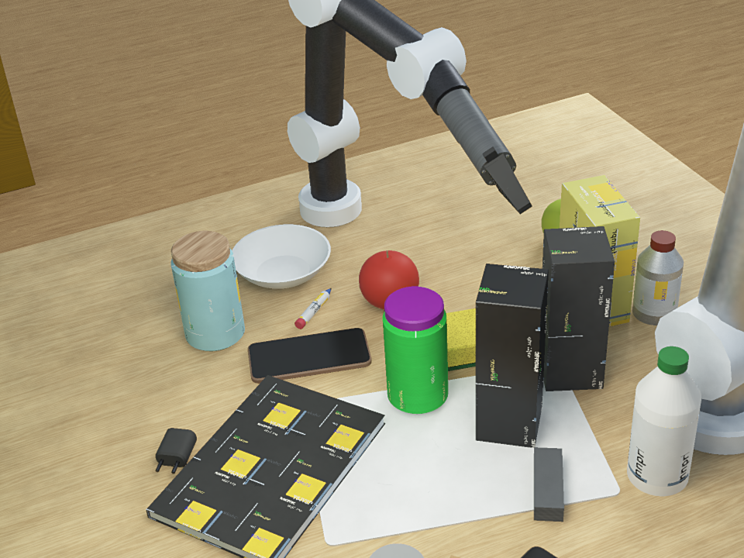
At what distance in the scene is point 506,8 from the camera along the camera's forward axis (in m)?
4.232

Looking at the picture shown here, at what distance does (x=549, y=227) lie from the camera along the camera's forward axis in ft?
5.144

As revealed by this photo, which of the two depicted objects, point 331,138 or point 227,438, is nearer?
point 227,438

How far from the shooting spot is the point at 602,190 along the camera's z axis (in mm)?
1410

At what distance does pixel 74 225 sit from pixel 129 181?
0.837ft

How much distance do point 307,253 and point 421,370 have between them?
0.374 m

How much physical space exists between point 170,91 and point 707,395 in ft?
9.576

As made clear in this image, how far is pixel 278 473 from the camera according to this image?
125.3cm

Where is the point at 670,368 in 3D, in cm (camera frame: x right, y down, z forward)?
(30.0, 9.0, 113.5)

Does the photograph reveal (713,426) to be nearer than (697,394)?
No

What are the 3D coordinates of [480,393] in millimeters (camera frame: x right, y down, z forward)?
(120, 127, 1251)

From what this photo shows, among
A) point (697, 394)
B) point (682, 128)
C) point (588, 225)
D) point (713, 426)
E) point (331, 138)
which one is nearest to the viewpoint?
point (697, 394)

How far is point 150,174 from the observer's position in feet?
11.170

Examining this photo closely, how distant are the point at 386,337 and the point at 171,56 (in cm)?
300.1

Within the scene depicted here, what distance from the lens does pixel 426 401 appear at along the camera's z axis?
51.94 inches

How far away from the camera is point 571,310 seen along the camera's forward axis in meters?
1.282

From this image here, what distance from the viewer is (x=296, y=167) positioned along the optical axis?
3.394m
